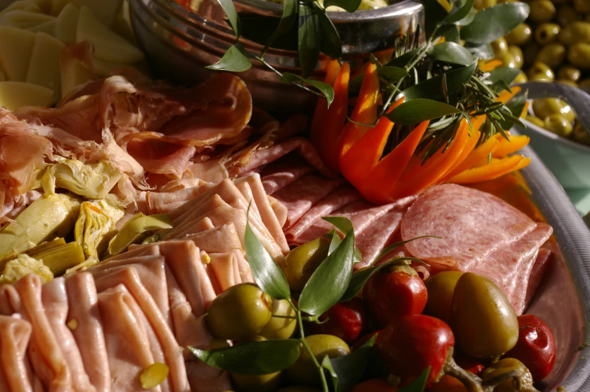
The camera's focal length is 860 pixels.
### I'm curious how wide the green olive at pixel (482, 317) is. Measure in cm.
2.9 cm

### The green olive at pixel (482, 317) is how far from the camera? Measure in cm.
39.9 cm

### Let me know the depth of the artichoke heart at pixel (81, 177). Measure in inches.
18.1 in

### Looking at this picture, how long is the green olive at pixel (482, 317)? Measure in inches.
1.6 in

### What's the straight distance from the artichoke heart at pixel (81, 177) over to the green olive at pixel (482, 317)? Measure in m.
0.222 m

